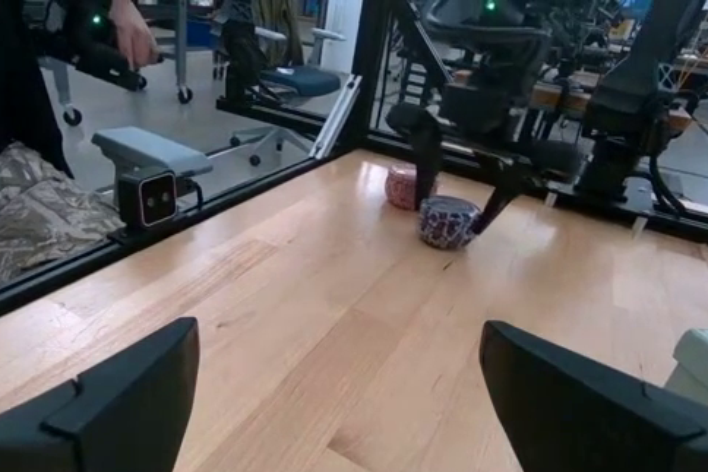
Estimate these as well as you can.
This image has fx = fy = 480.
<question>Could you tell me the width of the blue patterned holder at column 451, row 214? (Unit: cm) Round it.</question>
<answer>About 5 centimeters.</answer>
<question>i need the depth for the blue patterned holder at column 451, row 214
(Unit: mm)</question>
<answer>The camera is 471 millimeters from the blue patterned holder at column 451, row 214.</answer>
